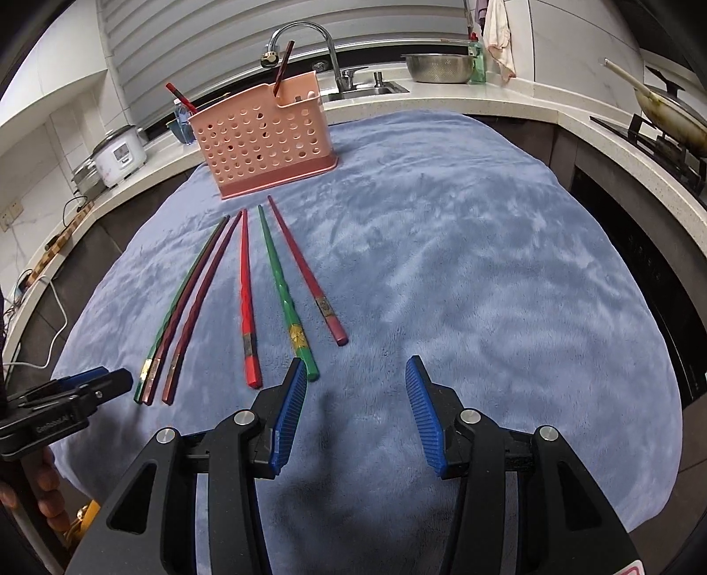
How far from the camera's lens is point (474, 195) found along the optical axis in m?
0.232

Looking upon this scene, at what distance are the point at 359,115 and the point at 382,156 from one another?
276mm

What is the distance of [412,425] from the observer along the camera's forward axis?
0.123 metres

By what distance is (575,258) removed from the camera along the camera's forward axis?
16.4cm

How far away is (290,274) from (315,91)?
271 mm

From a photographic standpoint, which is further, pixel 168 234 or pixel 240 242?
pixel 168 234

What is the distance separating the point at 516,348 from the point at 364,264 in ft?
0.397

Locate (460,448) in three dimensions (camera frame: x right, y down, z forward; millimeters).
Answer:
(30, 44, 67)

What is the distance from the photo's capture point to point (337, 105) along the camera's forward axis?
511 mm

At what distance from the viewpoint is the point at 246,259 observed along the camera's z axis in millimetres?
236

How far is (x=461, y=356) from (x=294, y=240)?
17.4 centimetres

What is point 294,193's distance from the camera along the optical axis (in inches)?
11.85

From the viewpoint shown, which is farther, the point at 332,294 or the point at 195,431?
the point at 332,294

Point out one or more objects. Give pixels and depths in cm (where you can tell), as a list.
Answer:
- rice cooker (119, 155)
- blue cloth (442, 265): 18.4 cm
- faucet (333, 57)
- pink perforated holder (261, 141): 30.2 cm
- steel bowl (437, 68): 62.6 cm

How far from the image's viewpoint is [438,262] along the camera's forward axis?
0.187 m

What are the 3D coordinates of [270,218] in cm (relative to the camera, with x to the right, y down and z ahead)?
(-9.2, -8.6, 28.1)

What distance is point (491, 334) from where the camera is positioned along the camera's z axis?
145 millimetres

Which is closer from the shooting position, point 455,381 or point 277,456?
point 277,456
